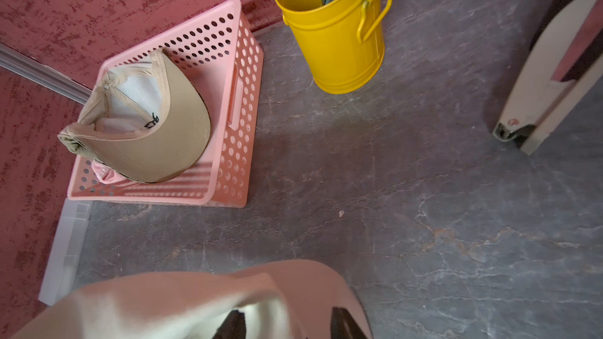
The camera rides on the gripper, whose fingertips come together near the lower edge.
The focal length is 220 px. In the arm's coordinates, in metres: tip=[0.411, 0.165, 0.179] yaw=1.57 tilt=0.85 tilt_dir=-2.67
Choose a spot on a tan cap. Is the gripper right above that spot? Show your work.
Tan cap: at (163, 138)
Where the gripper would land: (357, 286)
Error right in the image ≈ -0.283 m
Error up in the image ≈ 0.203 m
Image right, in the arm's axes = (cos(yaw), sin(yaw)) = (cos(1.57), sin(1.57)) = (0.001, 1.000)
Image up, in the arm's axes = (-sin(yaw), cos(yaw)) = (-1.000, 0.001)
Move = error right × image right + error up × image up = -0.283 × (0.001, 1.000) + 0.203 × (-1.000, 0.001) = (-0.203, -0.283) m
Target = tip + move = (0.411, 0.165) + (-0.203, -0.283) = (0.208, -0.118) m
Length of the move = √((-0.203)² + (-0.283)²) = 0.348 m
Lined up (within 0.02 m)? 0.348 ≥ 0.02, so no
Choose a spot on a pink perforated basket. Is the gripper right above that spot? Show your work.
Pink perforated basket: at (246, 104)
Where the gripper would land: (357, 286)
Error right in the image ≈ -0.124 m
Error up in the image ≈ 0.219 m
Image right, in the arm's axes = (cos(yaw), sin(yaw)) = (cos(1.57), sin(1.57)) = (0.001, 1.000)
Image up, in the arm's axes = (-sin(yaw), cos(yaw)) = (-1.000, 0.001)
Move = error right × image right + error up × image up = -0.124 × (0.001, 1.000) + 0.219 × (-1.000, 0.001) = (-0.219, -0.124) m
Target = tip + move = (0.411, 0.165) + (-0.219, -0.124) = (0.192, 0.041) m
Length of the move = √((-0.219)² + (-0.124)²) = 0.252 m
Lined up (within 0.02 m)? 0.252 ≥ 0.02, so no
